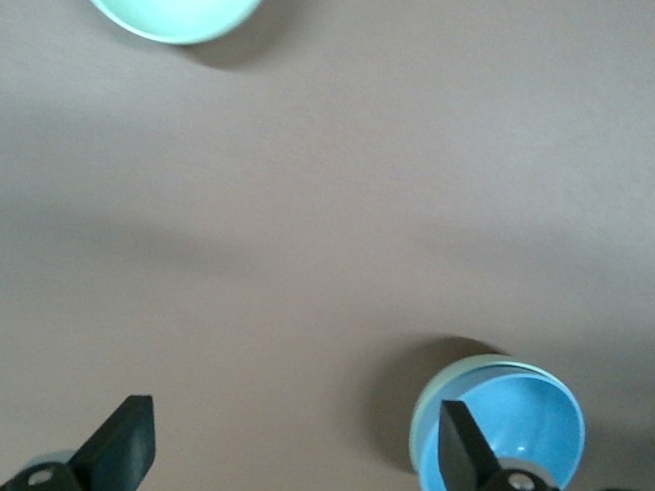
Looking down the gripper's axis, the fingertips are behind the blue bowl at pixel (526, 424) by 23cm.
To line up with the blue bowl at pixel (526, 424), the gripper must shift right.
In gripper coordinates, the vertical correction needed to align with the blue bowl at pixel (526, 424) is 11cm down.
